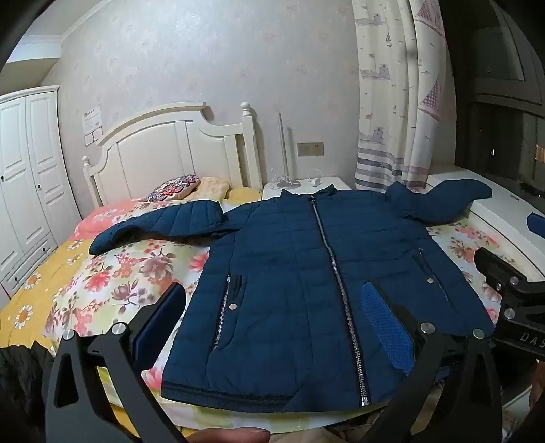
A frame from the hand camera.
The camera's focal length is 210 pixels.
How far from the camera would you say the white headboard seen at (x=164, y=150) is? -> Around 124.7 cm.
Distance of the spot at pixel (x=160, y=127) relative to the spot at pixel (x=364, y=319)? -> Around 149.9 cm.
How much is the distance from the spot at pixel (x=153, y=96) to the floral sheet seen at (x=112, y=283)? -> Around 135.9 cm.
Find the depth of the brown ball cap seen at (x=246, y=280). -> Not found.
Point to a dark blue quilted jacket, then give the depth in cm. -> (x=307, y=259), 40.0 cm
